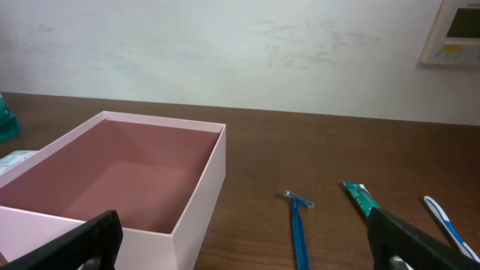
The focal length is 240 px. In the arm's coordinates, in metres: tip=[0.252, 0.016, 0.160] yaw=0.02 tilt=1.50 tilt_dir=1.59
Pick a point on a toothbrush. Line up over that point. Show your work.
Toothbrush: pixel (433, 207)
Where the gripper would land: below the picture
Gap right in the picture ≈ 0.273 m
Gap up in the picture ≈ 0.177 m
Picture right, in the arm's axes = (cos(yaw), sin(yaw)) = (cos(0.02), sin(0.02)) = (1.000, 0.020)
Picture up, in the arm's axes = (-sin(yaw), cos(yaw)) = (-0.020, 1.000)
Move = gap right * picture right + gap up * picture up = 0.273 * (1.000, 0.020) + 0.177 * (-0.020, 1.000) = (0.269, 0.182) m
Goal = tip + move = (0.252, 0.016) + (0.269, 0.182) = (0.521, 0.198) m
Length of the move = sqrt(0.269^2 + 0.182^2) = 0.325 m
Lined up already (within 0.02 m)? 0.325 >= 0.02, so no
